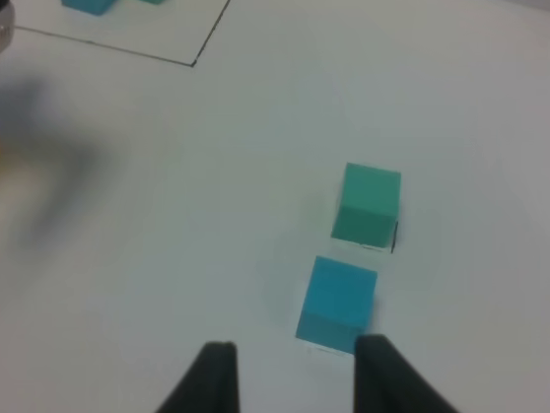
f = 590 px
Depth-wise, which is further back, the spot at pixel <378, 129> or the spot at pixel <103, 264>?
spot at pixel <378, 129>
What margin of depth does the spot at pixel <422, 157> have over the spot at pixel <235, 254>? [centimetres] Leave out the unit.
7.7
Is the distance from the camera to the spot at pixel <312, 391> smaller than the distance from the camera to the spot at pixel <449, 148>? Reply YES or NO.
YES.
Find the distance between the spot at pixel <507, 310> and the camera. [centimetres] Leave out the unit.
40.0
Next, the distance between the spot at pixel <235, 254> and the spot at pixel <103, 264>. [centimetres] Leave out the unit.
8.9
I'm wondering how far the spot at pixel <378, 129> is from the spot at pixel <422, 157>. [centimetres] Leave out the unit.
4.5
